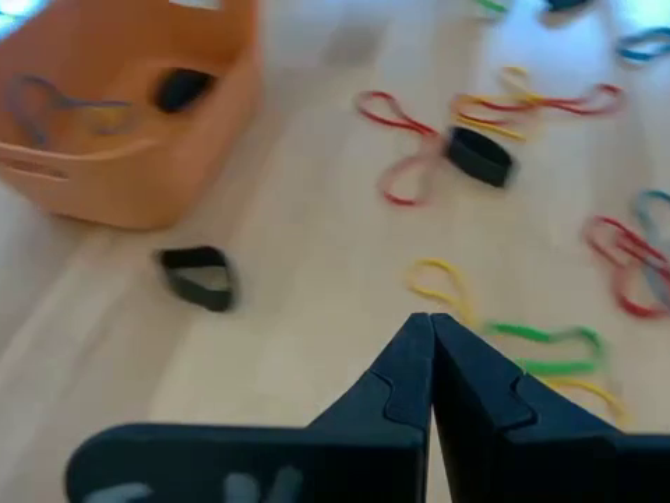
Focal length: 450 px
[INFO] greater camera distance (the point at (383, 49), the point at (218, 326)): The point at (383, 49).
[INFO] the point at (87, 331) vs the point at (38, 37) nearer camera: The point at (87, 331).
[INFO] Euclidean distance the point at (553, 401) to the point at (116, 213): 28.6 cm.
